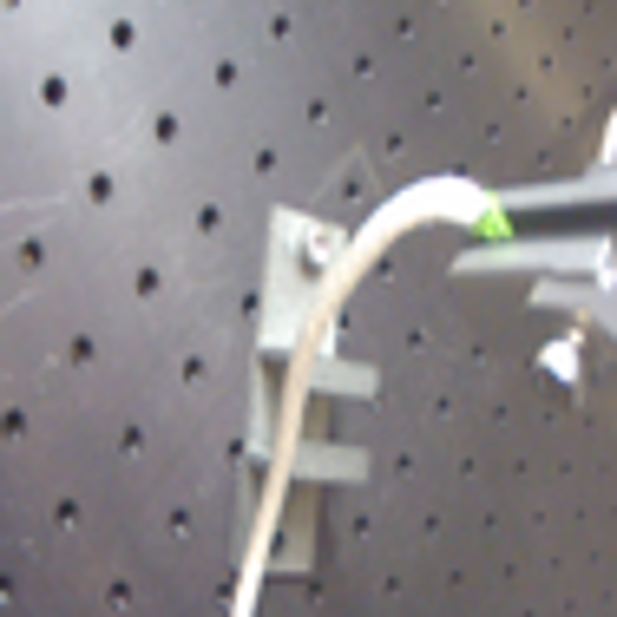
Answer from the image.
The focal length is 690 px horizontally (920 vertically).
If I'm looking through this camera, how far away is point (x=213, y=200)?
21.3 centimetres
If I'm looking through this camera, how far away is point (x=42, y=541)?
18.4 centimetres
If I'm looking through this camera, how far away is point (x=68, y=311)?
18.8 centimetres
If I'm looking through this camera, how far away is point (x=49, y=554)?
18.5 centimetres
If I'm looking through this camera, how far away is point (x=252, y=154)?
22.1 centimetres
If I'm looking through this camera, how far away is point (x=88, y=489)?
19.2 centimetres
